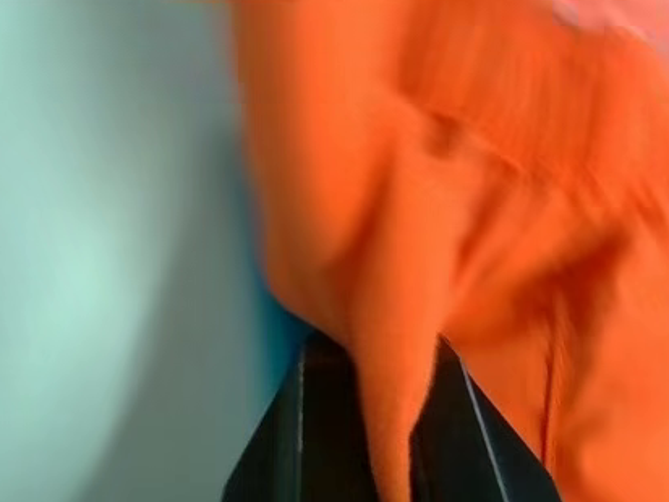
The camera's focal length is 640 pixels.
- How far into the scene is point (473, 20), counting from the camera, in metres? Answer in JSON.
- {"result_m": 0.114}
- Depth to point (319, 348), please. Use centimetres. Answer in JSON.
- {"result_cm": 7.1}
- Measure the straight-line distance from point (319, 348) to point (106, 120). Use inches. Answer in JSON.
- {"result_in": 2.6}
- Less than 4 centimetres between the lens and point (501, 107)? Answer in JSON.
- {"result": false}
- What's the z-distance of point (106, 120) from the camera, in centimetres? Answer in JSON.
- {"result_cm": 11.3}
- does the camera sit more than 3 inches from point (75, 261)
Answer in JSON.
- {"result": true}
